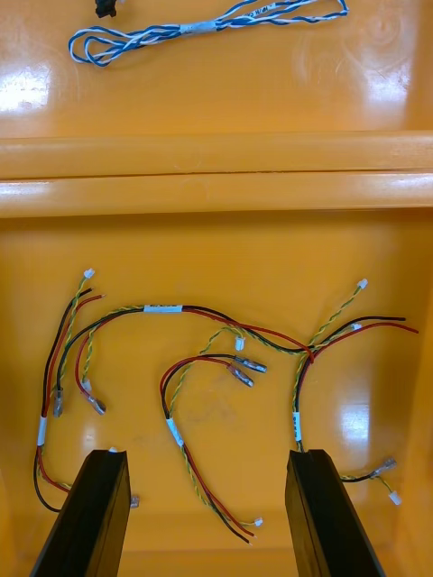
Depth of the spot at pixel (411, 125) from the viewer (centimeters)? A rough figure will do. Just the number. 20
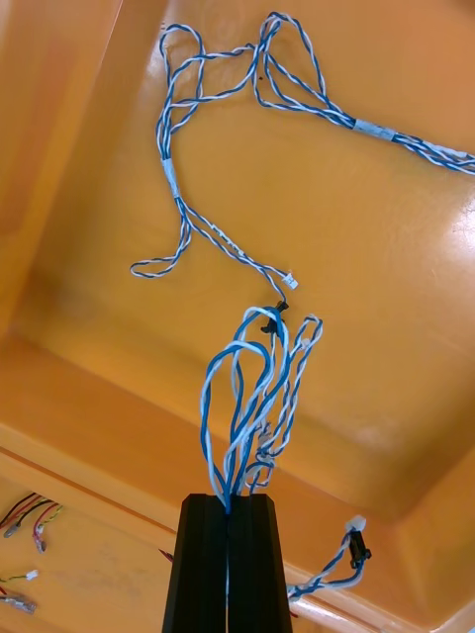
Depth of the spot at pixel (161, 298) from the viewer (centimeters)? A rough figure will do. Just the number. 23
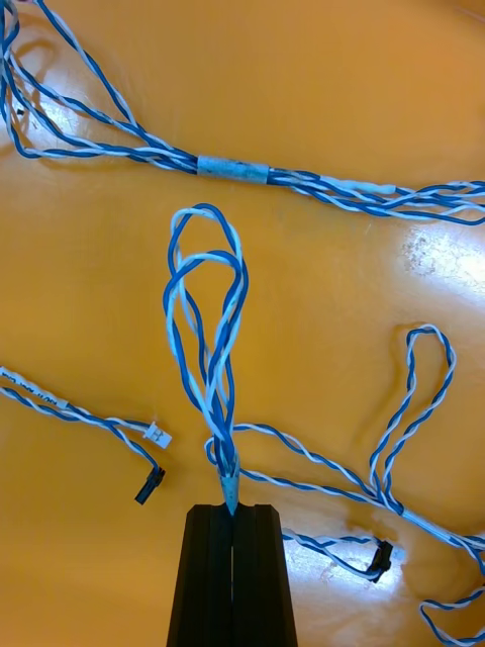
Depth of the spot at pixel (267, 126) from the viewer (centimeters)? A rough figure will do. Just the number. 11
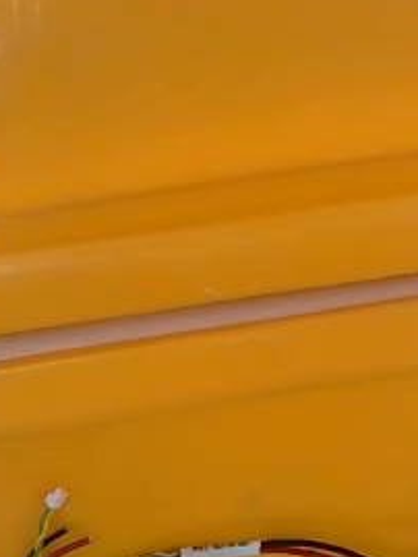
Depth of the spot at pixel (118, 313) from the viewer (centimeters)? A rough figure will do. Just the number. 16
